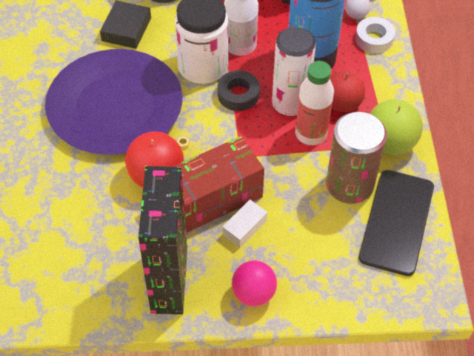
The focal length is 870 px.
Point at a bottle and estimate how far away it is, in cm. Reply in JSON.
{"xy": [315, 104], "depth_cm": 115.3}
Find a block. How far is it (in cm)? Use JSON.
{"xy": [244, 223], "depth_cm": 112.7}
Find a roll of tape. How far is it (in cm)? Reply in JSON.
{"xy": [235, 99], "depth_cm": 124.7}
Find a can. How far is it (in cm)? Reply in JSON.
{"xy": [355, 157], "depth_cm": 108.1}
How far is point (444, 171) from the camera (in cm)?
218.3
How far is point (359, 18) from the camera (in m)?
1.354
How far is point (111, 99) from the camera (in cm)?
126.6
